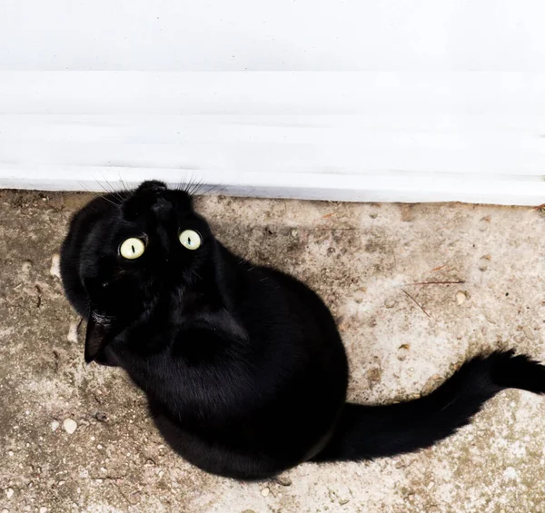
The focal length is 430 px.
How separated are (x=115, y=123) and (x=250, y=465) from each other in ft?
4.18

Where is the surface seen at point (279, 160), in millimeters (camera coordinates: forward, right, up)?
(1634, 26, 363)

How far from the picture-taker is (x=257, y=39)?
3.58 ft

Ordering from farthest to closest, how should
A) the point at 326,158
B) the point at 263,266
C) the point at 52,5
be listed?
the point at 263,266
the point at 326,158
the point at 52,5

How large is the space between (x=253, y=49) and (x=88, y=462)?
1920 millimetres

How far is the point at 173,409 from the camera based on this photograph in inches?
60.2

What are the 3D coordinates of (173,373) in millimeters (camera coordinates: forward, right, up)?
(1463, -333, -396)

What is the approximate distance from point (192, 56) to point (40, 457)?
191cm

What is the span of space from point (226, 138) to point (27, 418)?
1615mm

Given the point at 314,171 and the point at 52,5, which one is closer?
the point at 52,5

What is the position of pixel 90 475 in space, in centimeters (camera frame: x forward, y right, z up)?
(201, -85, -102)

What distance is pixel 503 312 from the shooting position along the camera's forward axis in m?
2.00

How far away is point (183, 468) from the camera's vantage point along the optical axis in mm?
1989

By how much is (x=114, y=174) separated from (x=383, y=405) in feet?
4.83

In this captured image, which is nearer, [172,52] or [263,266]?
[172,52]

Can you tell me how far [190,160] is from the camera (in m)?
1.66

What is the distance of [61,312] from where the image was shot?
2.04 meters

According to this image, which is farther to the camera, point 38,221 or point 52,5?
point 38,221

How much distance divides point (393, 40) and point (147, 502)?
6.92 ft

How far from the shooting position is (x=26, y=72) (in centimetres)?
123

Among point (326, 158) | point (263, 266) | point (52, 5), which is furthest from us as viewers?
point (263, 266)

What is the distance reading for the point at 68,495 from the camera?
202cm

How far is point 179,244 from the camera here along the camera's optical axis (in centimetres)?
142
